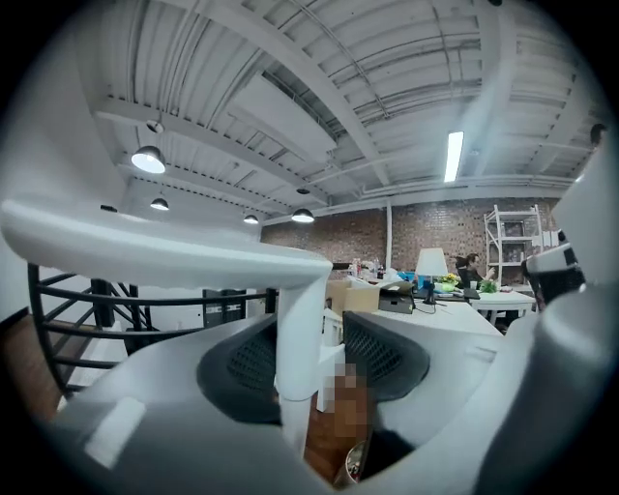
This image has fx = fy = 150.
[INFO] deeper of the spot at 191,177 and the spot at 243,226: The spot at 243,226
[INFO] the spot at 244,160 depth: 2.41 metres
[INFO] direct distance the spot at 388,272–the spot at 191,177: 4.81 metres
[INFO] extra camera distance the spot at 279,210 compared to the spot at 419,215: 2.42 metres
[INFO] the spot at 224,232 distance from viewpoint: 4.87 metres
[INFO] the spot at 279,210 / the spot at 243,226 distance: 1.56 metres
[INFO] d(the spot at 224,232, the spot at 419,215): 5.97 metres
